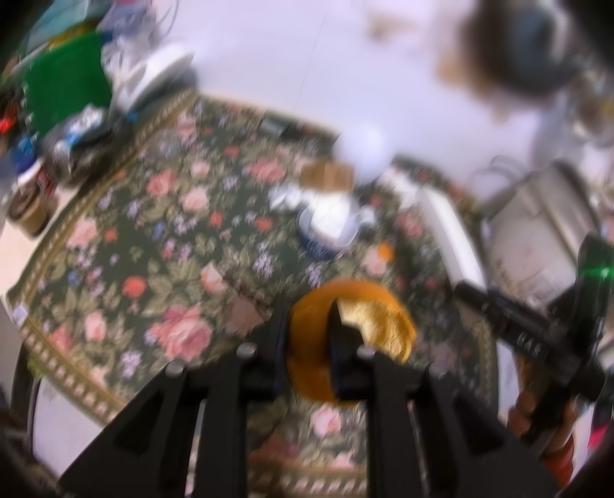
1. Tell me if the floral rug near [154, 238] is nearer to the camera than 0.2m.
No.
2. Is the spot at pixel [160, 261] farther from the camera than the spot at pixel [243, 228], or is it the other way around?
The spot at pixel [243, 228].
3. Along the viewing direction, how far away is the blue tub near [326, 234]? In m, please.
0.273m.
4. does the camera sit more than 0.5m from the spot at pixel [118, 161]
No.
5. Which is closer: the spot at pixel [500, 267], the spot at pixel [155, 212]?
The spot at pixel [155, 212].
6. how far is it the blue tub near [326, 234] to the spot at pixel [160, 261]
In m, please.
0.195m.
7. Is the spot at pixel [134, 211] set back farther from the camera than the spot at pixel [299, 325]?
Yes.
